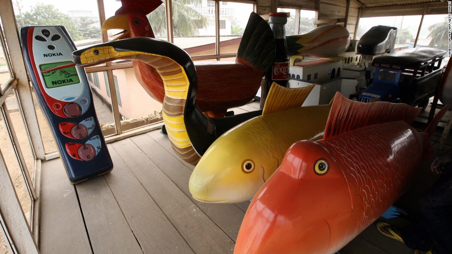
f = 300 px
Prompt: In terms of distance to the camera, which is greater: the blue truck model or the yellow and black snake body?
Response: the blue truck model

Prompt: Which is nearer to us in this shot, the rooster tail feather or point [315, 168]?
Response: point [315, 168]

Prompt: What depth does the camera see the orange red fish fin seen at [365, 115] at?
Response: 6.3ft

Prompt: what depth is point [364, 202] at
Response: 5.5ft

Prompt: Estimate the camera's range to point [179, 94].
Response: 7.3ft

Prompt: What distance is there between the rooster tail feather seen at [257, 45] and the orange red fish fin seen at [365, 115]?
Response: 5.1ft

Prompt: Point [259, 46] is how far from the camera?
Response: 10.2ft

